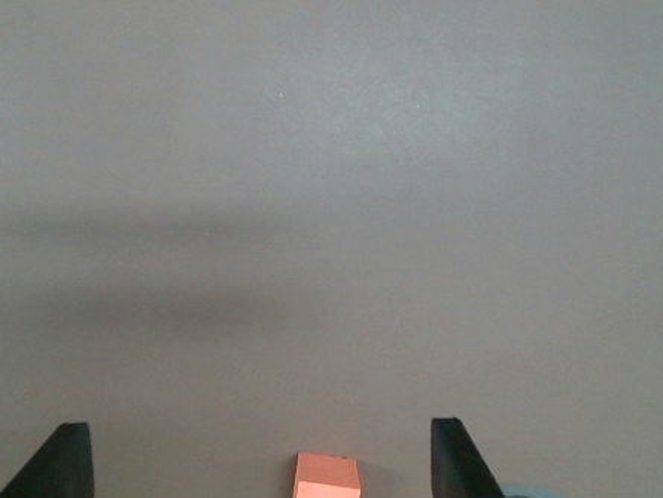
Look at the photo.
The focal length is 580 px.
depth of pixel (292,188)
57.8 cm
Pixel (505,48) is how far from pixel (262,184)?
27.5 cm
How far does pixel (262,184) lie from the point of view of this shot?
57.5 cm
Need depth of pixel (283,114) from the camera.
56.4 cm
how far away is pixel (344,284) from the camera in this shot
59.8 cm
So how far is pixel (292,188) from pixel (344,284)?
11.2 cm
